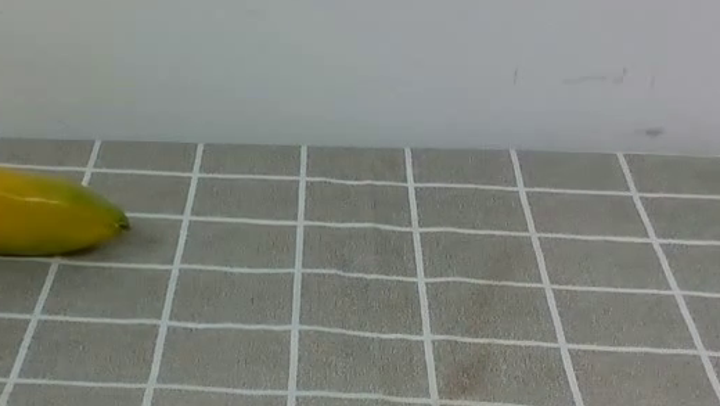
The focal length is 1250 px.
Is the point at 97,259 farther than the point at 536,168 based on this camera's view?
No

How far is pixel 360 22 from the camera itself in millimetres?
532

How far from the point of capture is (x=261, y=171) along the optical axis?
0.53 m

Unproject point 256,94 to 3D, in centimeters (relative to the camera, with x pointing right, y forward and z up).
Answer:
(-4.5, 54.8, 4.7)

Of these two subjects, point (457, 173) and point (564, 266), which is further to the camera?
point (457, 173)

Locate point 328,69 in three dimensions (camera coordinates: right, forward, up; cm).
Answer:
(-1.4, 54.3, 5.7)

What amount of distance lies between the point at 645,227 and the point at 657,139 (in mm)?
82

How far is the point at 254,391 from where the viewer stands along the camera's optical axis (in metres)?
0.39

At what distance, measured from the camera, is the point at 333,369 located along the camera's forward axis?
15.81 inches

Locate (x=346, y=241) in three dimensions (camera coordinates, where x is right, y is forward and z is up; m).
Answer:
(-0.005, 0.474, -0.015)

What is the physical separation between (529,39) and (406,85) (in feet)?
0.17

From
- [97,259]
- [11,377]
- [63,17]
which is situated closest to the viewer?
[11,377]

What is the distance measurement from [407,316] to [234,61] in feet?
0.53

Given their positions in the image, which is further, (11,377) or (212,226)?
(212,226)

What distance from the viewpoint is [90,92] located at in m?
0.54

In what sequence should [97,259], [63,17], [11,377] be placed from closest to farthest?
1. [11,377]
2. [97,259]
3. [63,17]

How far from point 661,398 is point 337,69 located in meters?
0.21

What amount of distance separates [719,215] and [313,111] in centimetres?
16.9

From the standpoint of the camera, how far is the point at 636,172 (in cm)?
54.0

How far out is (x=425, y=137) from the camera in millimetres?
563

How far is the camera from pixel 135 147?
53.9 cm

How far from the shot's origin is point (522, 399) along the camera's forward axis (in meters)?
0.40

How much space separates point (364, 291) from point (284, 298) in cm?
2.9
